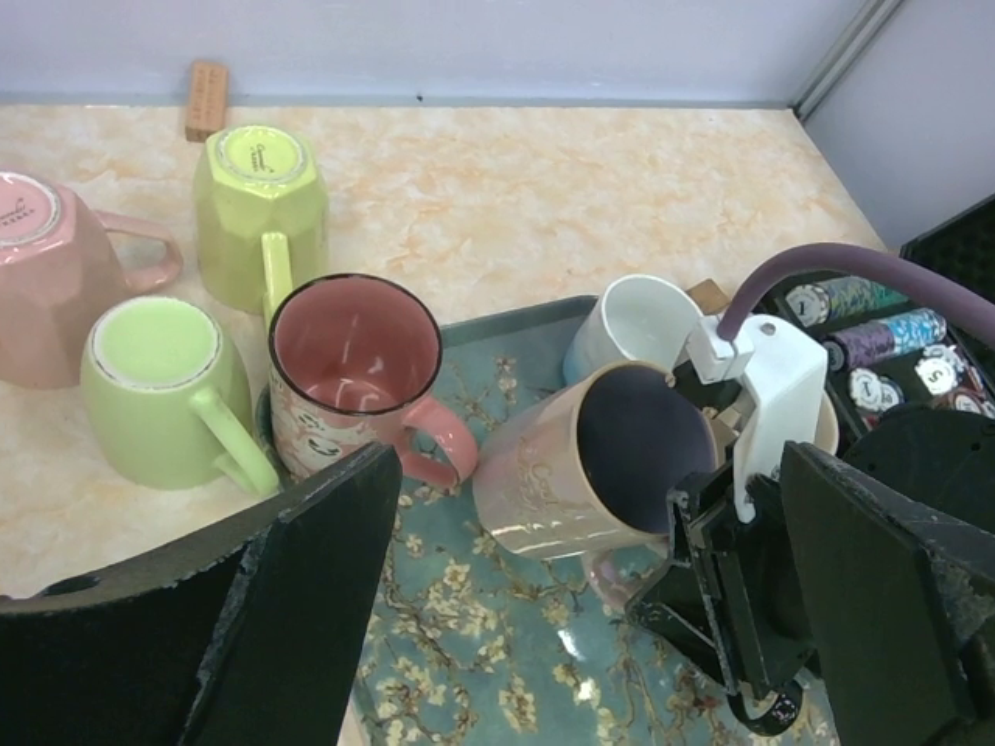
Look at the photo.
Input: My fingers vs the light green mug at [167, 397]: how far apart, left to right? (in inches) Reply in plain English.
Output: The sideways correction needed to align the end effector with the light green mug at [167, 397] is 8.1 in left.
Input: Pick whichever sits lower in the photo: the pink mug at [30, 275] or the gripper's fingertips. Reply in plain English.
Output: The gripper's fingertips are lower in the photo.
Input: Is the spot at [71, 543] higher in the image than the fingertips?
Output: No.
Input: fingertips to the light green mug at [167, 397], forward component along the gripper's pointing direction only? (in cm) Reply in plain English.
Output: Looking down the gripper's axis, the fingertips are behind the light green mug at [167, 397] by 11.8 cm.
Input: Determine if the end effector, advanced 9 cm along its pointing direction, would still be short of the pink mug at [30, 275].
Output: yes
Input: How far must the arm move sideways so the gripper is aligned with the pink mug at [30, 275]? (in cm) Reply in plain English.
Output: Measured sideways from the fingers, the position of the pink mug at [30, 275] is 27.7 cm left.
